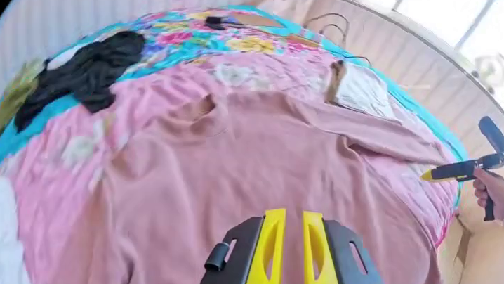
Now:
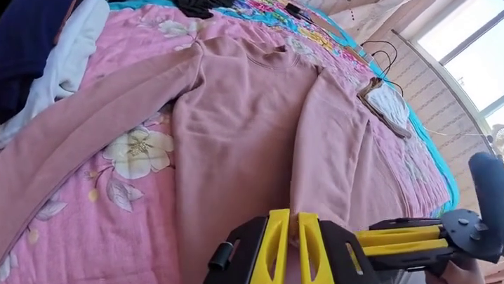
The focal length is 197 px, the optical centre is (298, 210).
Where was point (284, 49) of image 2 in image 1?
[213, 102]
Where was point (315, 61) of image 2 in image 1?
[259, 86]
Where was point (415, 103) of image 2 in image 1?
[383, 63]
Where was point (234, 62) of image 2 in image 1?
[155, 184]
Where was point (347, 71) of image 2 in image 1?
[302, 72]
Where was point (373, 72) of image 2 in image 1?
[329, 52]
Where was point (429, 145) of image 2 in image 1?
[420, 112]
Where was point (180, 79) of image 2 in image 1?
[110, 272]
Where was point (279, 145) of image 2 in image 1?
hidden
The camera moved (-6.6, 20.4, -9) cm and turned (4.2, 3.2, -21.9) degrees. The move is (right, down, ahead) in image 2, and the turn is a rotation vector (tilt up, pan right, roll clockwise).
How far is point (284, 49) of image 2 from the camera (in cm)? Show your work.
Same point in image 1: (213, 102)
Lens distortion: too large to triangulate
Estimated depth ≈ 47.3 cm
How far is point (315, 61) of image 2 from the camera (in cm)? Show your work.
Same point in image 1: (259, 86)
Lens distortion: too large to triangulate
Estimated depth ≈ 59.5 cm
